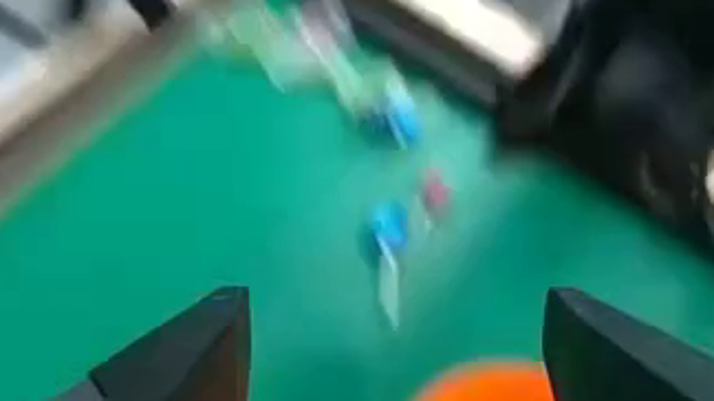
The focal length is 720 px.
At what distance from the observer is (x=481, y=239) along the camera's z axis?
1.770 ft

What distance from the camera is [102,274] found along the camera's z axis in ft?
1.317

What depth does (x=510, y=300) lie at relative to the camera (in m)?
0.512

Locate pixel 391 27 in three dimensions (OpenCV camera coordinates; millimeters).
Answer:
(30, -156, 645)

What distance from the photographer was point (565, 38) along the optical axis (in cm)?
38.1

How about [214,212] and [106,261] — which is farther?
[214,212]

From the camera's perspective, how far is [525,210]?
0.581 meters

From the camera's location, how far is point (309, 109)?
1.812ft

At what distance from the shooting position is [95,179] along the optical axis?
1.437 ft

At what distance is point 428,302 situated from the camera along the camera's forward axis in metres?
0.483

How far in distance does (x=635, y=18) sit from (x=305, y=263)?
243 mm

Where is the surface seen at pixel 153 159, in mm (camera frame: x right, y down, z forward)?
(-133, -27, 463)

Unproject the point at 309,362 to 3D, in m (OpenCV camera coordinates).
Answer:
(-0.028, 0.095, 0.419)

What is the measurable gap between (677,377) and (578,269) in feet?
1.661

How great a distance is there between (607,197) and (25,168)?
471 millimetres

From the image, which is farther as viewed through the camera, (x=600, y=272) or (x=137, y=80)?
(x=600, y=272)

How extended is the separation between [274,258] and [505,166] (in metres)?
0.243

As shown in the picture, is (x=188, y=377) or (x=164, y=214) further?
(x=164, y=214)

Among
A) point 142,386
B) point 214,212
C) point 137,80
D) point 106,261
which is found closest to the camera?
point 142,386

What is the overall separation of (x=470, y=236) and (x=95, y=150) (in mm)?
272

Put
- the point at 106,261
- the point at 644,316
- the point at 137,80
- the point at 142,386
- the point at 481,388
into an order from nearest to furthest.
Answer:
the point at 142,386
the point at 481,388
the point at 106,261
the point at 137,80
the point at 644,316

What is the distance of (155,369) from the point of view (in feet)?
0.249

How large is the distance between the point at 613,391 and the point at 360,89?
0.509 metres
